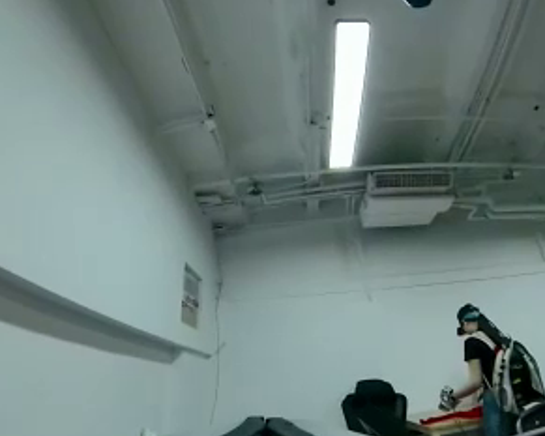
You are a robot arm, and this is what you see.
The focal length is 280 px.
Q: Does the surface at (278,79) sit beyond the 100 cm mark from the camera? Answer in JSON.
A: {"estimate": true}
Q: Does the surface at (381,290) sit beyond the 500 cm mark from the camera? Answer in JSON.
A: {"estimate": false}
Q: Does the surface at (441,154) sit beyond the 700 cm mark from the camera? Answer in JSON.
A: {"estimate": false}
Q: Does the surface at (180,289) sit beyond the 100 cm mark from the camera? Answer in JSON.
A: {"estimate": true}
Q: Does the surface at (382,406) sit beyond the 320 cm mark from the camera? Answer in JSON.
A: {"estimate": false}
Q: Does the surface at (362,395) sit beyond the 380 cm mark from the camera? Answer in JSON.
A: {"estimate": false}
